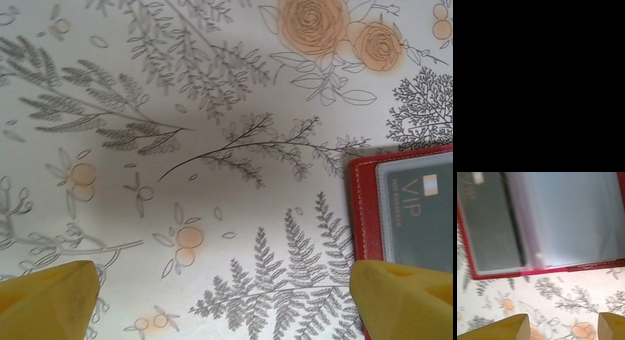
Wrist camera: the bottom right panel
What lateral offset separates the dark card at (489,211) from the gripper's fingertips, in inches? 2.2in left
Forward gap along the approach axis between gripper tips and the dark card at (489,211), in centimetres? 8.2cm
